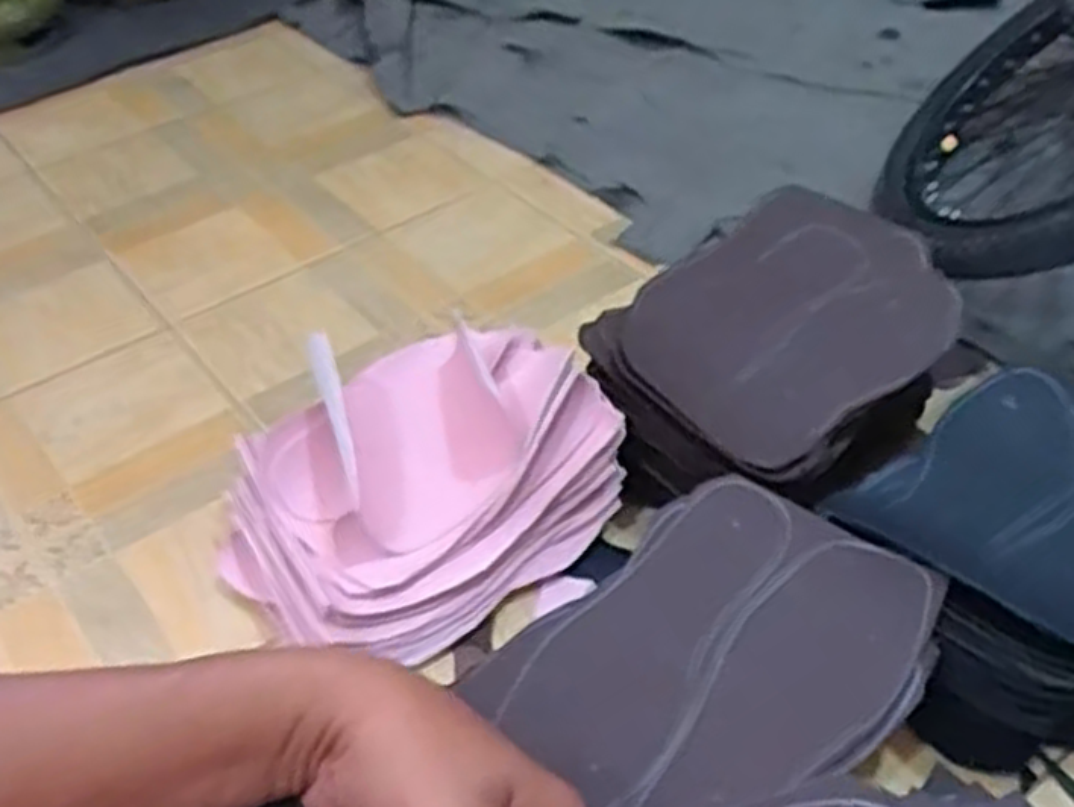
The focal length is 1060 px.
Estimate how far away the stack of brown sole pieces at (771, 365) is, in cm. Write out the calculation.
Opposite edges: (624, 461), (928, 247)
Physical size: about 29.1 cm
Size in the image = sqrt((928 - 624)^2 + (461 - 247)^2) = 372 px
Distance = focal length * physical size / size in the image = 1060 * 29.1 / 372 = 82.9 cm
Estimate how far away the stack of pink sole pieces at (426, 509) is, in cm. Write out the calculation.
Opposite edges: (231, 493), (621, 493)
Physical size: about 28.8 cm
Size in the image = 621 - 231 = 390 px
Distance = focal length * physical size / size in the image = 1060 * 28.8 / 390 = 78.3 cm
